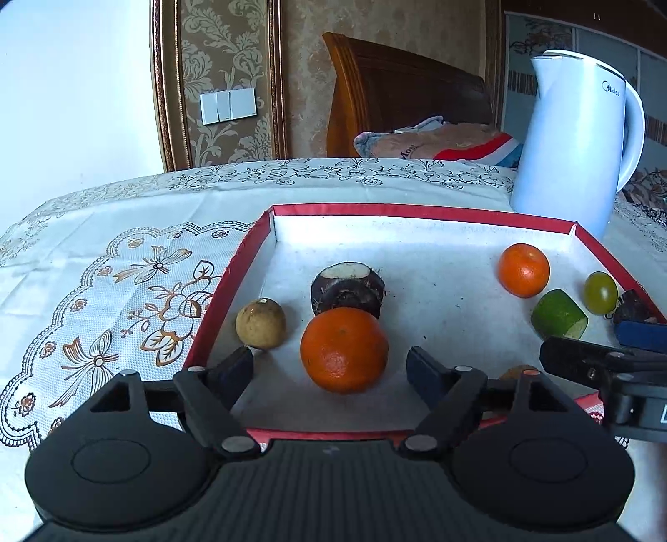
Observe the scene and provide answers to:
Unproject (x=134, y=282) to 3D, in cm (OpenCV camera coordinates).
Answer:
(-16.7, 0.5, 23.0)

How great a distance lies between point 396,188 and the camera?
1.302ft

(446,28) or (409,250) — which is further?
(446,28)

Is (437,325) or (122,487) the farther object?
(437,325)

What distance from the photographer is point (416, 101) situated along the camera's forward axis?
1.268 m

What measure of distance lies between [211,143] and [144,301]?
28.06 inches

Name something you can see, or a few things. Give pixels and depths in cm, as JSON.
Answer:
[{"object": "orange", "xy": [344, 350], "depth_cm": 13.5}]

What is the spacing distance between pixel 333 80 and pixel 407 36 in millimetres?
627

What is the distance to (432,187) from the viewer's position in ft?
1.329

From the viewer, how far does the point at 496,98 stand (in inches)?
91.60

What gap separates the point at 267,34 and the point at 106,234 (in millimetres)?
799

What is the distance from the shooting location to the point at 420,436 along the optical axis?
6.3cm

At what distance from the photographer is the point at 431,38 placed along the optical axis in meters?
1.344

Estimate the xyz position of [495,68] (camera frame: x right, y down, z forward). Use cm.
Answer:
(153.4, -193.5, 210.2)

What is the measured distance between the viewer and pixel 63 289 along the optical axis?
22.0cm

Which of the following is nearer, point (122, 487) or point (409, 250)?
point (122, 487)

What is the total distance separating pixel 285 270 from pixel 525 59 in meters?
3.752

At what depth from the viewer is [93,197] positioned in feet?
1.454
